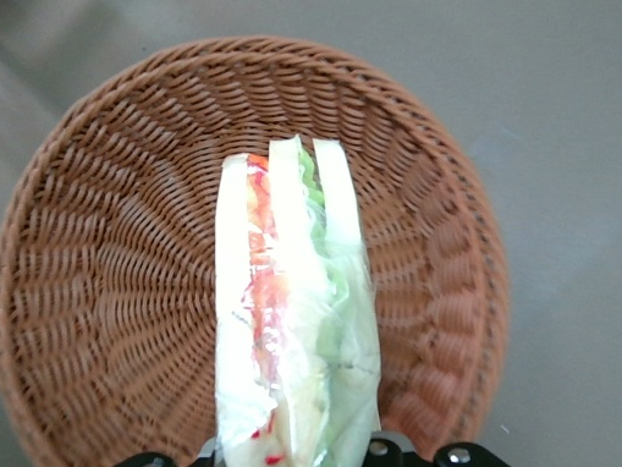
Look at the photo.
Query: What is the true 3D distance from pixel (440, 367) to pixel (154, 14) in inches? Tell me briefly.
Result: distance from pixel (440, 367) to pixel (154, 14) is roughly 12.2 in
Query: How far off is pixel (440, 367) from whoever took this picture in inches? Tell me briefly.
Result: Pixel (440, 367) has a depth from the camera of 10.3 in.
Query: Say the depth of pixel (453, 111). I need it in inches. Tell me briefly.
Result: From the viewpoint of this photo, pixel (453, 111) is 12.1 in away.
